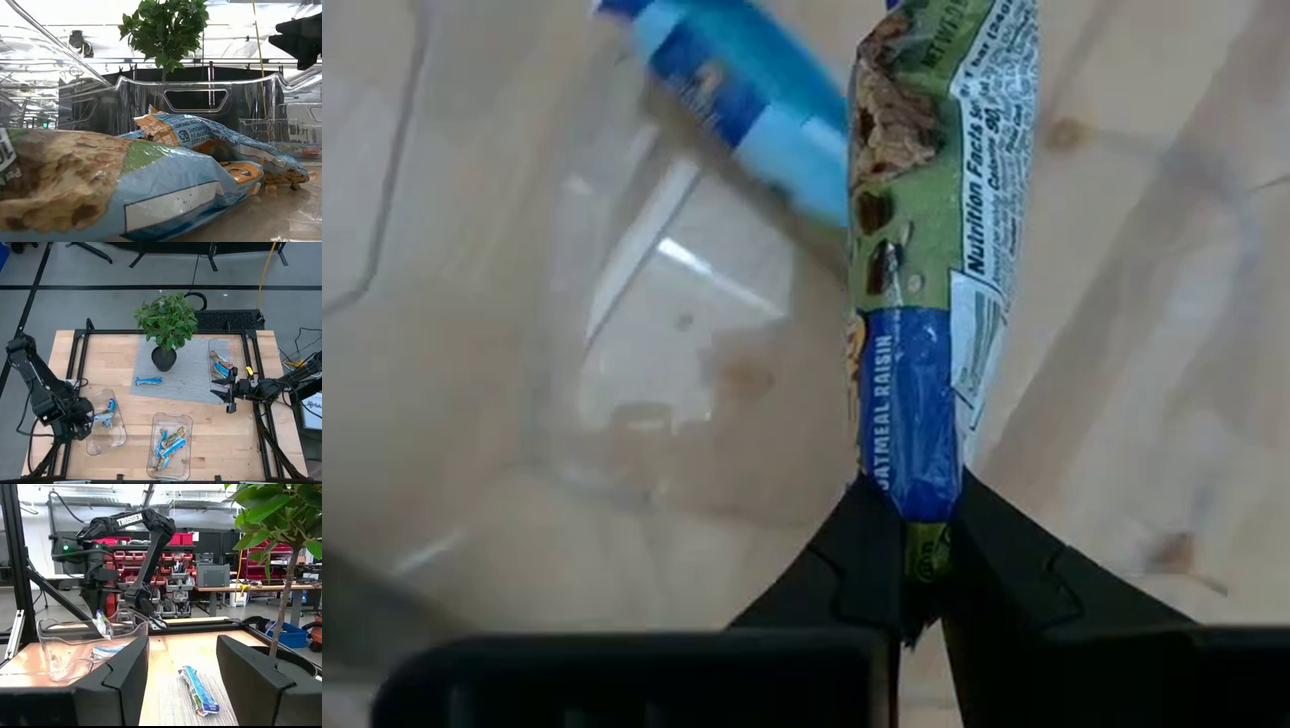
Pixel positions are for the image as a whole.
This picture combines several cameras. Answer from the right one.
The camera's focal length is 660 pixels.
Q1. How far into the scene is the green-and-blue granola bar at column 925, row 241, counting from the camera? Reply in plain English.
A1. In camera coordinates, the green-and-blue granola bar at column 925, row 241 has a depth of 0.087 m.

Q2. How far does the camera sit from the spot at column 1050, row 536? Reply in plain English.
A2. From the viewpoint of this photo, the spot at column 1050, row 536 is 0.075 m away.

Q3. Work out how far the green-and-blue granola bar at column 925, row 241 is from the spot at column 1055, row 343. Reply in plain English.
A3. A straight line from the green-and-blue granola bar at column 925, row 241 to the spot at column 1055, row 343 would be 0.147 m long.

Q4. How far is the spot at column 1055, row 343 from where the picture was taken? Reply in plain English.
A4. The camera is separated from the spot at column 1055, row 343 by 0.216 m.

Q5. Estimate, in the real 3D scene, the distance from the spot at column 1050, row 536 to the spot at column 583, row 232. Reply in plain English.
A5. In the real scene, the spot at column 1050, row 536 and the spot at column 583, row 232 are separated by 0.163 m, point to point.

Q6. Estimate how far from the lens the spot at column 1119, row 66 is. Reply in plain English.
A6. The distance between the lens and the spot at column 1119, row 66 is 0.221 m.

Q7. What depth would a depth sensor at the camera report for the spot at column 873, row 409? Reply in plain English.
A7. The depth of the spot at column 873, row 409 is 0.087 m.

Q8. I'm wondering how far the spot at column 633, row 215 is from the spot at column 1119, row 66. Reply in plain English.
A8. The spot at column 1119, row 66 and the spot at column 633, row 215 sit about 0.173 m from each other.

